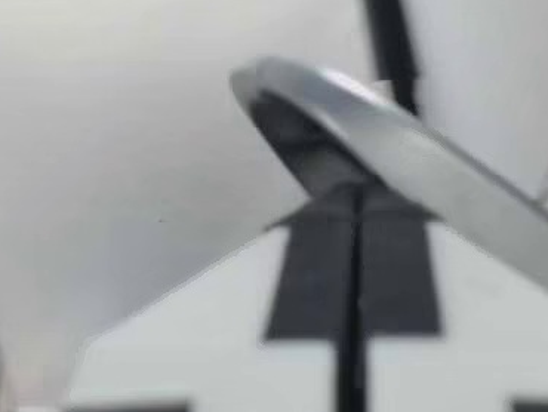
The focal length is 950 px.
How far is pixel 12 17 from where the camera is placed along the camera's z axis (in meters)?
0.818

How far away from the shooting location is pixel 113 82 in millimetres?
826

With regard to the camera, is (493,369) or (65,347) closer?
(493,369)

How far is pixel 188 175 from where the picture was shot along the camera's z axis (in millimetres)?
844

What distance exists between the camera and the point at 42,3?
0.812m

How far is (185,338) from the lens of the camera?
0.074 metres

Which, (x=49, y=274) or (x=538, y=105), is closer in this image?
(x=538, y=105)

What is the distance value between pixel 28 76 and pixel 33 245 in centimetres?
15.5

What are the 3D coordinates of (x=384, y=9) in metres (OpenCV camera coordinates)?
(0.088, -0.157, 0.753)

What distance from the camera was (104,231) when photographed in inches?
34.17

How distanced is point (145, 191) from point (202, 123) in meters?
0.082

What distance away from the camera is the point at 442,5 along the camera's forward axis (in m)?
0.678

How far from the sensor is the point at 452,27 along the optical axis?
67.3cm

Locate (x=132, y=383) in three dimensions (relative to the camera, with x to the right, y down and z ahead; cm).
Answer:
(-1.0, 1.3, 6.9)

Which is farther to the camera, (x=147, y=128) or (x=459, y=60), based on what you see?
(x=147, y=128)

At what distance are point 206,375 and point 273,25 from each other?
747 millimetres

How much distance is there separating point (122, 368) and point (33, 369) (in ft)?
2.914
